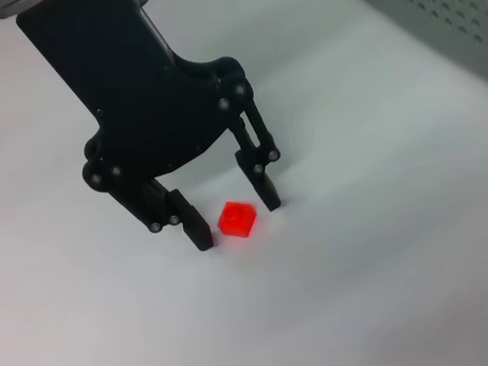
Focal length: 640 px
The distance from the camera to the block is 33.9 centimeters.
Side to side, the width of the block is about 1.9 centimeters.
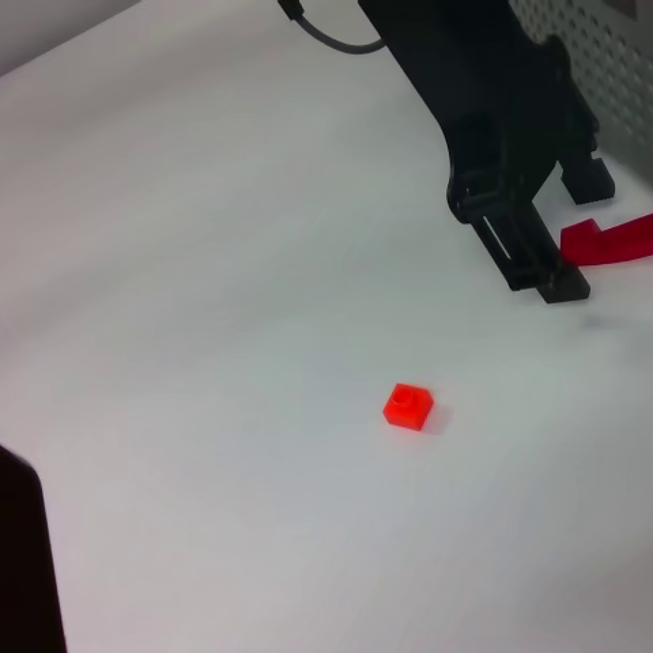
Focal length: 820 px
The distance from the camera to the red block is 34.4 centimeters.
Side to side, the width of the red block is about 1.9 centimeters.
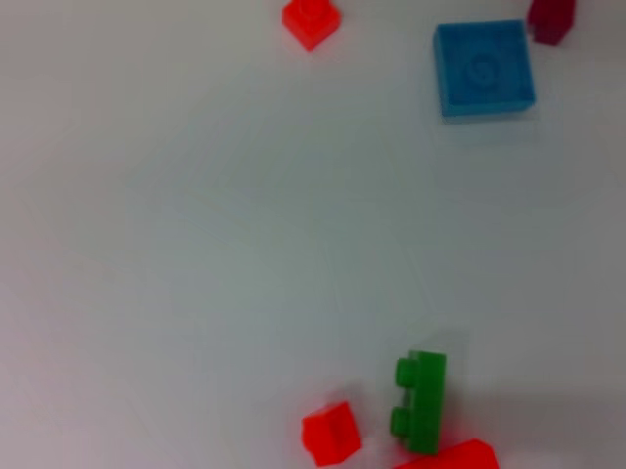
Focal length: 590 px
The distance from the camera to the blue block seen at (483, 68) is 21.6 centimeters.
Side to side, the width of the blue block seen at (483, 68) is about 3.4 centimeters.
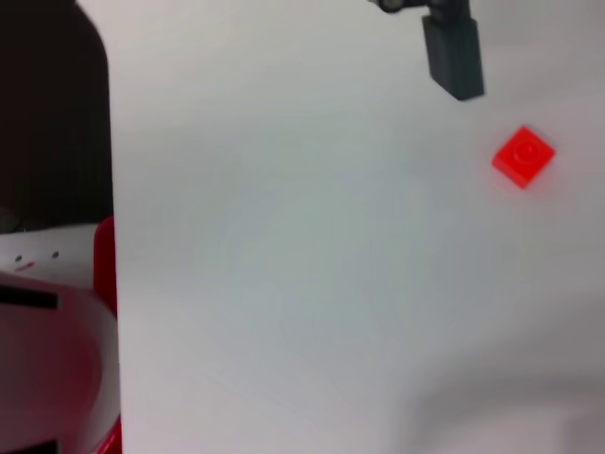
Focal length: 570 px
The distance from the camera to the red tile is 21.3 centimeters.
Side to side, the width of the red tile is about 1.7 centimeters.
